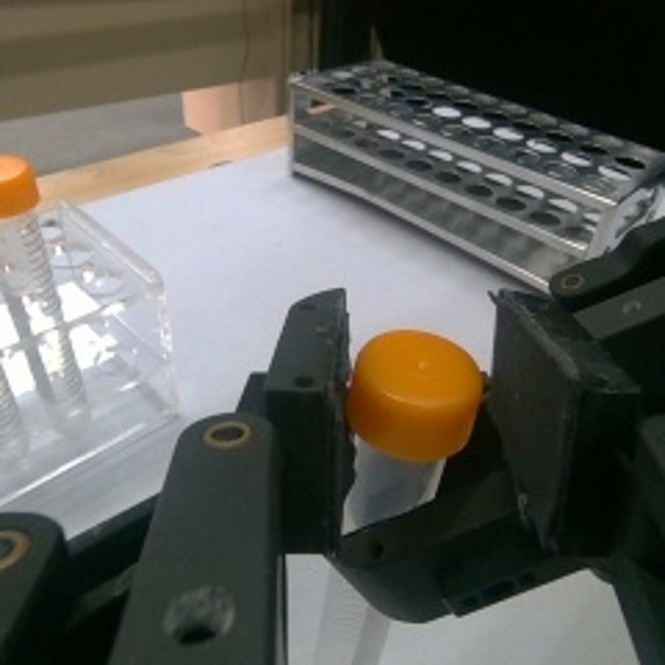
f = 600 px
How wide is the orange cap near column 414, row 394 from the gripper's point of view? Use meters. Number only. 0.019
Camera-to-orange cap near column 414, row 394 range? Use meters. Number only. 0.092
